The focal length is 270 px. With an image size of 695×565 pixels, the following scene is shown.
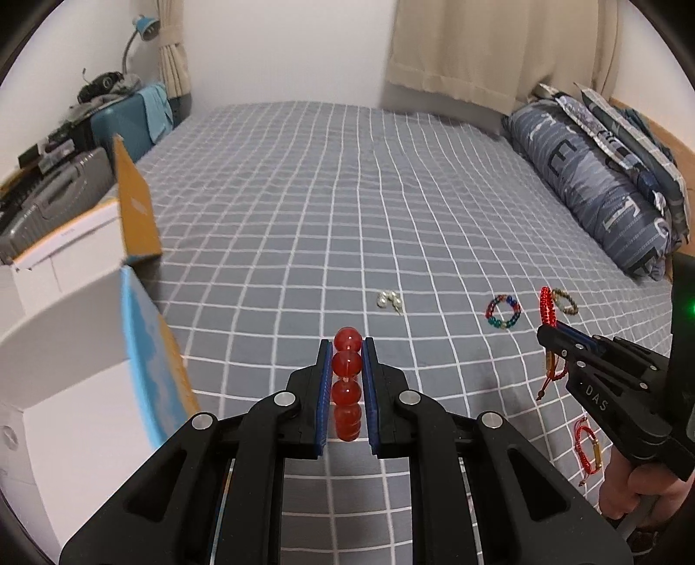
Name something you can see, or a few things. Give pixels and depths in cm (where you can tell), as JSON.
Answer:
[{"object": "red bead bracelet", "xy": [347, 365]}, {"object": "grey checked bed", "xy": [347, 196], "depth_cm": 51.6}, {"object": "open box", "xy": [87, 369]}]

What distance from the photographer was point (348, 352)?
119mm

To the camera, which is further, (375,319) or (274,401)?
(375,319)

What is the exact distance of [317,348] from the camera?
10.83 inches

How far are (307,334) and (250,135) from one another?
2.407 feet

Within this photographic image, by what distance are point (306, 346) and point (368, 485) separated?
155mm

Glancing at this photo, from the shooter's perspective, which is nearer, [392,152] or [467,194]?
[467,194]

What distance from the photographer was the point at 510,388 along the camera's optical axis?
253 millimetres

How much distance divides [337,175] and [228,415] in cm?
53.3

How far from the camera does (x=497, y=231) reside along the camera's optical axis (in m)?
0.495

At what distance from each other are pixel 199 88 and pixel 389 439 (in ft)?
4.303

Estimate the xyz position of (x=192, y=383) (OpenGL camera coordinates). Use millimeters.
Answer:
(-156, -100, -228)

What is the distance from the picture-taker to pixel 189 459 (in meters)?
0.047

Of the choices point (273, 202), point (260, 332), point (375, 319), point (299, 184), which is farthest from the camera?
point (299, 184)

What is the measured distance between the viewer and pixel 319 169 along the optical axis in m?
0.598

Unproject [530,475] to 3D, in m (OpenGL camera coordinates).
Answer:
(0.047, -0.048, -0.042)

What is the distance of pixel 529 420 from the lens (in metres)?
0.224

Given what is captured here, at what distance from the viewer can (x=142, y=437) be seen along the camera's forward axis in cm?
17.4
